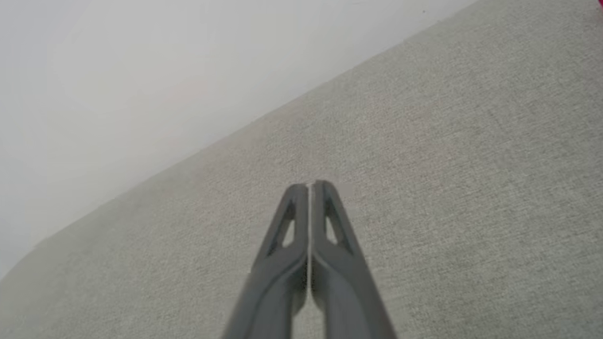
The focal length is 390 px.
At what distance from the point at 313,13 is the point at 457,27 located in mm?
228

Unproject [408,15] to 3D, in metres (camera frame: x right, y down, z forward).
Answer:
(0.152, -0.218, 0.535)

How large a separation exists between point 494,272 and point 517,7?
0.252 m

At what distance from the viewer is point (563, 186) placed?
0.200 meters

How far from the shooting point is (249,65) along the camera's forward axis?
558mm

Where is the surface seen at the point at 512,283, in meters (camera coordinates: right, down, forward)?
(0.098, 0.053, 0.188)

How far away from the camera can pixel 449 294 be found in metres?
0.201

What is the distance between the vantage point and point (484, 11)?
352 mm

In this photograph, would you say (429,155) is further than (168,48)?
No

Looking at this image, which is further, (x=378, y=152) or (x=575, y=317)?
(x=378, y=152)

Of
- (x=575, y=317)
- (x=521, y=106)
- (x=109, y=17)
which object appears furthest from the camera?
(x=109, y=17)

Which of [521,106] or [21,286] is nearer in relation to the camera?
[521,106]

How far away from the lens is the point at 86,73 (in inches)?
21.32

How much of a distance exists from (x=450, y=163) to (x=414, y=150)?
30 mm

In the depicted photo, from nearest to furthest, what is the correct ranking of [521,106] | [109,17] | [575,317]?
1. [575,317]
2. [521,106]
3. [109,17]

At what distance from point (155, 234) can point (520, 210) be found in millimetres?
324

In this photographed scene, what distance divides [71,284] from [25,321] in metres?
0.070

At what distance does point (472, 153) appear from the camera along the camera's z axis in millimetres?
242

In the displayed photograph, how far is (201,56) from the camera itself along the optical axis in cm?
54.5

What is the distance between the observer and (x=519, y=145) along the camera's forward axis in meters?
0.228

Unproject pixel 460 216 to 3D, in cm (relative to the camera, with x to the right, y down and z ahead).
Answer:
(8.8, 2.5, 22.2)

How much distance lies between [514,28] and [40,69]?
0.587m

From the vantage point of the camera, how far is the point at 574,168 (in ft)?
0.661
